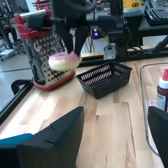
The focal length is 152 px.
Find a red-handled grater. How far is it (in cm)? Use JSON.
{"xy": [41, 52], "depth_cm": 48.6}
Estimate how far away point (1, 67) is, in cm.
347.9
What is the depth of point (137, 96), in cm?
43.8
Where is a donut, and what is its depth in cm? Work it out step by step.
Position in the image: (63, 61)
Edge pixels: (48, 61), (80, 61)
Span in pixels = 80 − 48 = 32 px
True span ≈ 6.8 cm
Distance from the camera = focal length × true span ÷ span in pixels = 152 × 6.8 ÷ 32 = 32.3 cm
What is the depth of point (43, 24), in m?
0.31
